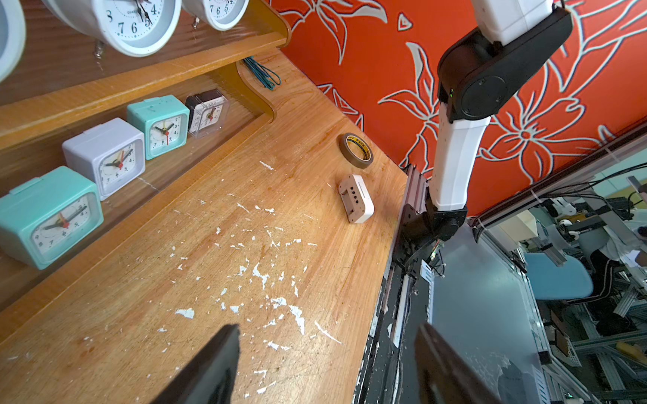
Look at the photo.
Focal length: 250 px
Distance of the spot at (364, 379) from the lens, in inches? Just the number.
14.2
In this picture, how far from the camera is the tape roll at (351, 155), in inches? Just the number.
24.1
How far does the spot at (528, 87) lie from the point of view of this shot, in inches? Just the number.
24.4
